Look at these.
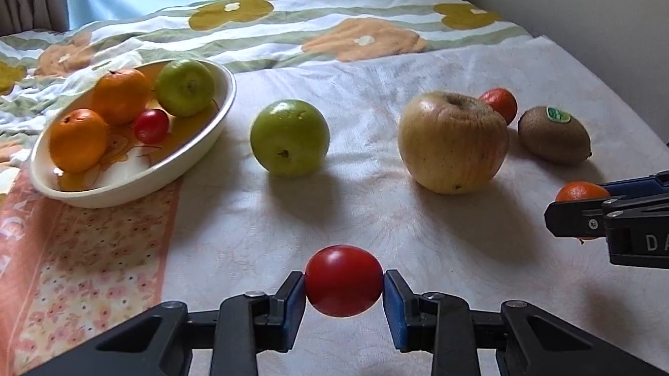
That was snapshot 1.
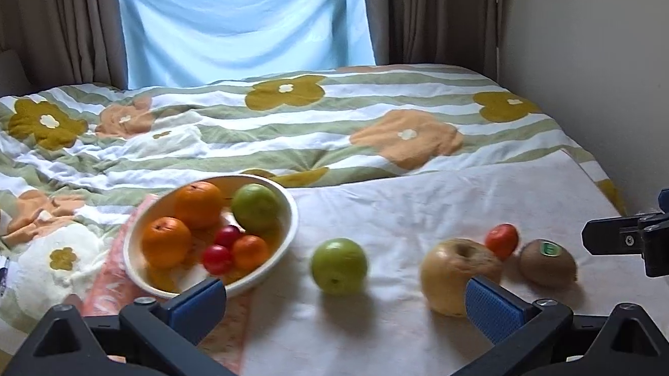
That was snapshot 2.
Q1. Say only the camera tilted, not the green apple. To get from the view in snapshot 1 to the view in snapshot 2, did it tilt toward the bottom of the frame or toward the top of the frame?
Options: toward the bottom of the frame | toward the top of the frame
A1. toward the top of the frame

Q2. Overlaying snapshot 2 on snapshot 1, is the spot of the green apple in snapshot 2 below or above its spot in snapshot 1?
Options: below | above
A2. below

